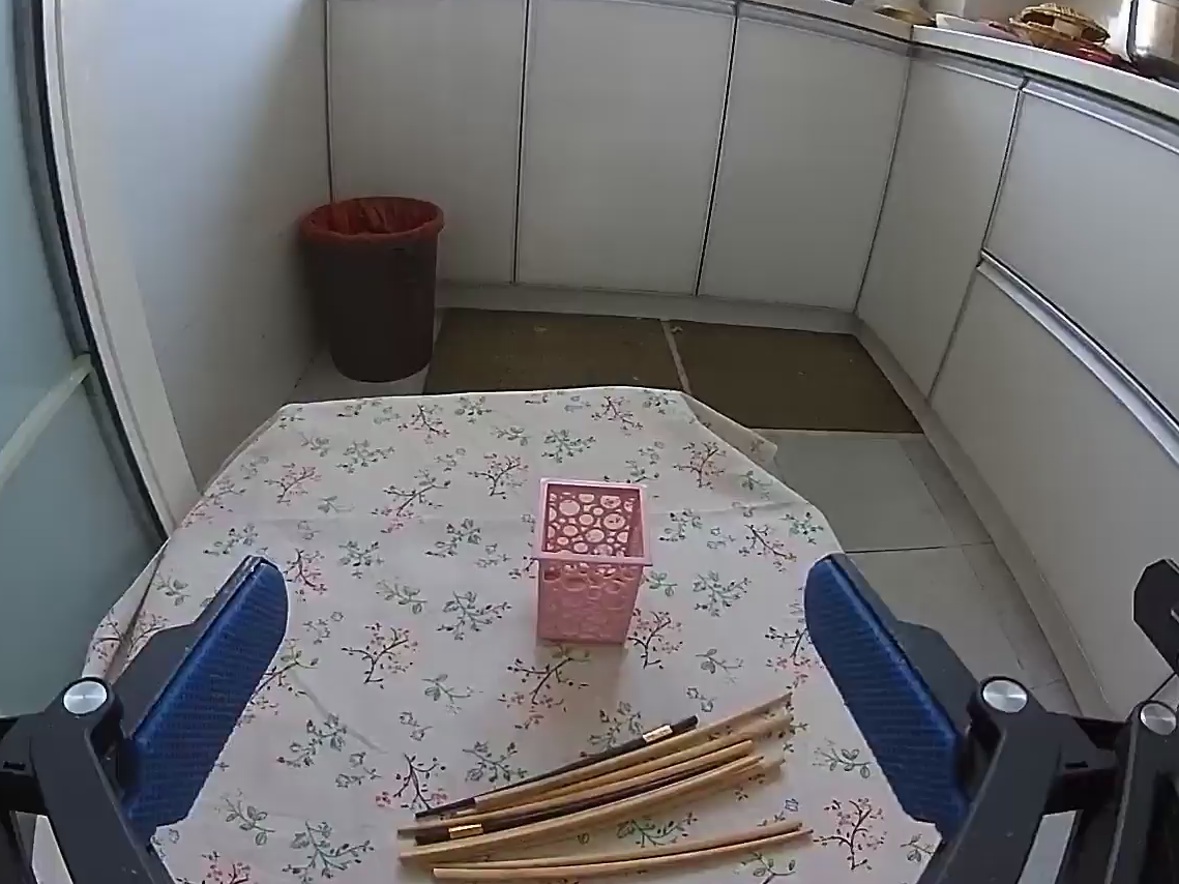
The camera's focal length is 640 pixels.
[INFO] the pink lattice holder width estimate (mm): 71
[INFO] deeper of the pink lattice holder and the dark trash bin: dark trash bin
